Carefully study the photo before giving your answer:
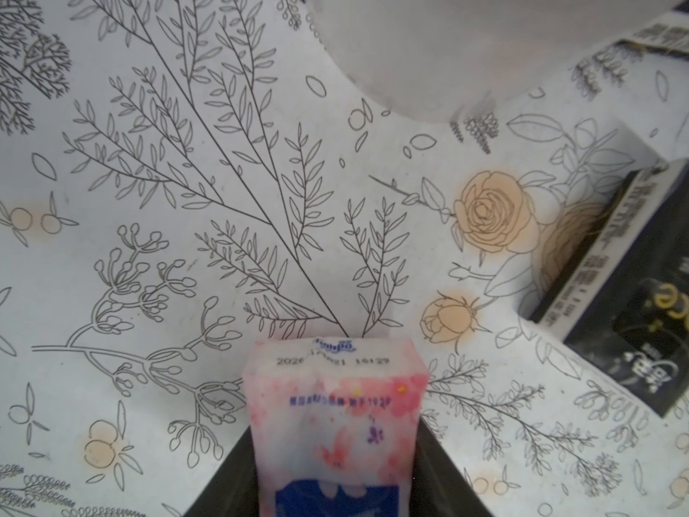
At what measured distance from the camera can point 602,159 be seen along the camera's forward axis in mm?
111

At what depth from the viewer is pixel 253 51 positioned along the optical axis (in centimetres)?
9.3

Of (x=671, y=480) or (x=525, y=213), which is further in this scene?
(x=671, y=480)

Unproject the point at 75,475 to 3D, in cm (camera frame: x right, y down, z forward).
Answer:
(-9.9, 7.5, 10.2)

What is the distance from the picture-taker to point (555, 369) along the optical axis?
11.8 cm

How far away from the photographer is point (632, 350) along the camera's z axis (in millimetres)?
95

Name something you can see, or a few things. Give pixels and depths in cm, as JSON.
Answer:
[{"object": "pink-white tissue packet", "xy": [333, 402], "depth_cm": 7.0}]

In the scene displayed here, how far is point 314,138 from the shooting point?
9.8cm

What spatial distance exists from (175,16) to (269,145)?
0.045m

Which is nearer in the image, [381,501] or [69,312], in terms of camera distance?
[381,501]

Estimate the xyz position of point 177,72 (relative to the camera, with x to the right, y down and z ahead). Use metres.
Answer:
(-0.053, -0.055, 0.090)

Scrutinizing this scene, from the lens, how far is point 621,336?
0.309 ft

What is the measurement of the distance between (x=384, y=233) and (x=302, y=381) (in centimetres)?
5.6

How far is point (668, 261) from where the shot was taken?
9.3 centimetres

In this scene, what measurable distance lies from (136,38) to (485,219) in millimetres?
128

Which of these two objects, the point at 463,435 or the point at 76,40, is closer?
the point at 76,40

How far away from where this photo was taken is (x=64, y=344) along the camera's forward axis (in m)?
0.097
